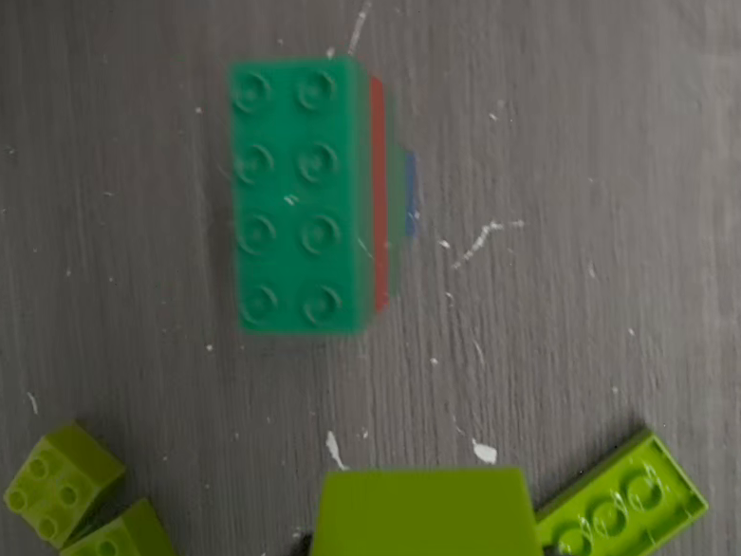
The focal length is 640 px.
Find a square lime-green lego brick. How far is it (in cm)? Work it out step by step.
Position in the image: (71, 474)
Edges: (30, 453), (92, 510)
Size in pixels = sqrt((92 - 30)^2 + (510 - 453)^2) = 84 px
Real size: about 3.3 cm
Depth = focal length * real size / size in pixels = 640 * 3.3 / 84 = 25.1 cm
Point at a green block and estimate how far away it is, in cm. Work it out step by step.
Position in the image: (616, 517)
Edges: (587, 475), (650, 554)
Size in pixels = sqrt((650 - 587)^2 + (554 - 475)^2) = 101 px
Real size: about 3.6 cm
Depth = focal length * real size / size in pixels = 640 * 3.6 / 101 = 22.8 cm
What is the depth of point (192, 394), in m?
0.266
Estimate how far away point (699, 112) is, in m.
0.235
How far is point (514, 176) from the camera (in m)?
0.245
